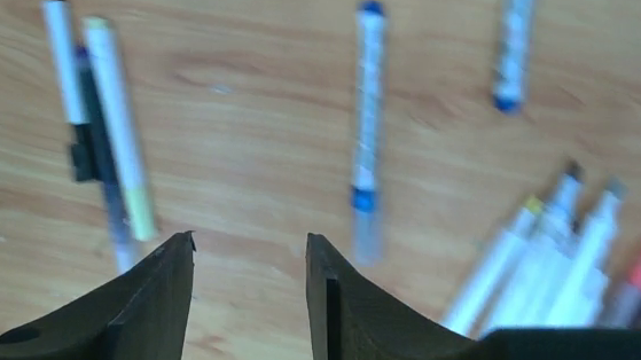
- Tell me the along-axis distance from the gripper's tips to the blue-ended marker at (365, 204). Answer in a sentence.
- Looking down the gripper's axis, the fingertips are behind the blue-ended marker at (365, 204) by 7.4 centimetres.
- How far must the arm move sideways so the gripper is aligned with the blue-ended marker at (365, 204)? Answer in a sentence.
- Laterally, the blue-ended marker at (365, 204) lies away from the gripper tips by 5.6 centimetres right.
